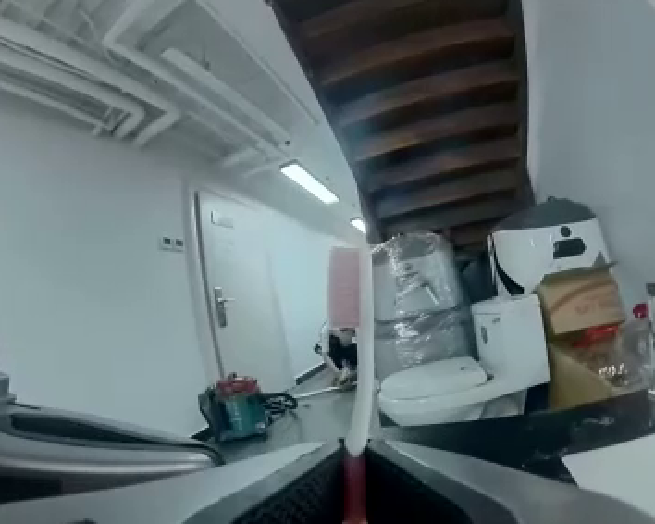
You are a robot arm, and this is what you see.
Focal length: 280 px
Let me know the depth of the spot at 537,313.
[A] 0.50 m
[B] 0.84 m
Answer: B
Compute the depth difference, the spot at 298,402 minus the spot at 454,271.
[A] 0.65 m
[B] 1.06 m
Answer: B
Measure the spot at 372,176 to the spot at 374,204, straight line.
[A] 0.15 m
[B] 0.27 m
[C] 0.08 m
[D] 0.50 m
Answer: B
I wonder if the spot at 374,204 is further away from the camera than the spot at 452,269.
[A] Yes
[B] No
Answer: A
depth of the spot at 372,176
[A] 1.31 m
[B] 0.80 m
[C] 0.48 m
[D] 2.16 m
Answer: D
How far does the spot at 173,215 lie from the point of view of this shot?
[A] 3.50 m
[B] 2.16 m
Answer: B
